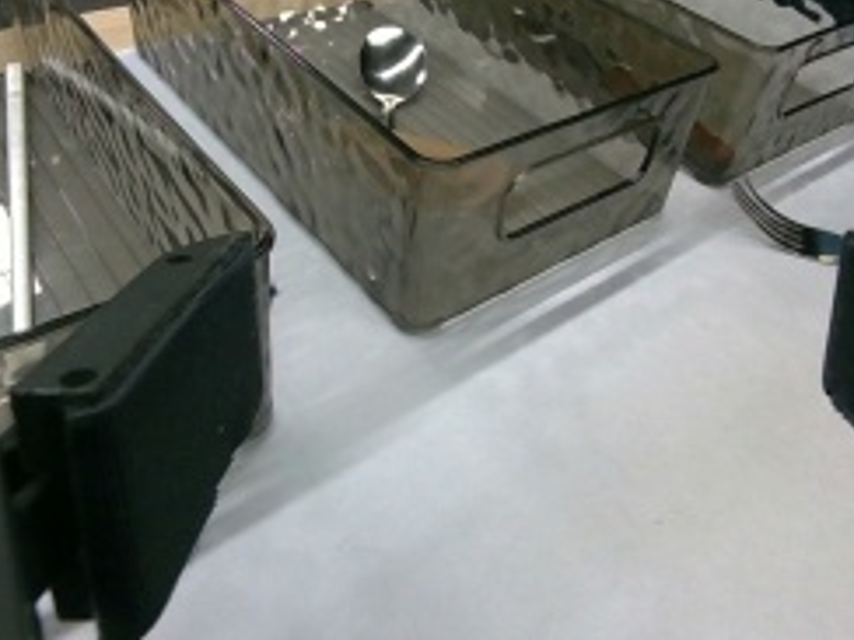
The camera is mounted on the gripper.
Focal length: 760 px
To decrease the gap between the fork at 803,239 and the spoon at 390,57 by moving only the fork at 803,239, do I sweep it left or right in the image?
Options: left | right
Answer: left
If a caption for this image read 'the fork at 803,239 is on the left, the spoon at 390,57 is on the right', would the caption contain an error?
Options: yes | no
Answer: yes
